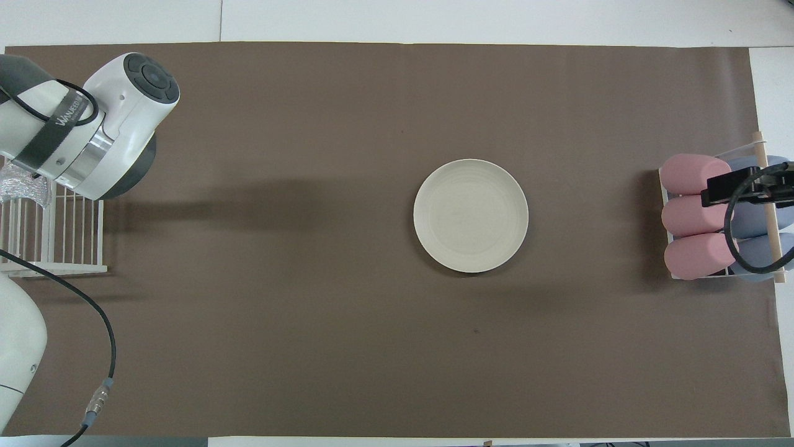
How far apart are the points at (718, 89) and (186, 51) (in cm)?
111.8
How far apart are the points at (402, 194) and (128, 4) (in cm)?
72.6
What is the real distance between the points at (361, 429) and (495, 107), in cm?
69.8
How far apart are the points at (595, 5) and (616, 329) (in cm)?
68.1
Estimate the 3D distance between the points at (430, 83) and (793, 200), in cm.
62.7
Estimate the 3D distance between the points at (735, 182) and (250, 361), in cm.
80.2
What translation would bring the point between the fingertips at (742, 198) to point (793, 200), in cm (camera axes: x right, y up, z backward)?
-2.0, -0.7, 8.9
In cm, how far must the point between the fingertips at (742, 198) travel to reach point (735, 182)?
10.5
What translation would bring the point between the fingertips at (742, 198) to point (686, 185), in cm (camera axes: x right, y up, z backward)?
8.7, 3.6, -22.7
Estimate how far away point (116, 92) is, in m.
0.484
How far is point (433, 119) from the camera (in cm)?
88.2
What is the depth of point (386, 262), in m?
0.848
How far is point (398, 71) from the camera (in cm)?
89.5
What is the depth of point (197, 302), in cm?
83.8
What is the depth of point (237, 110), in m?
0.885
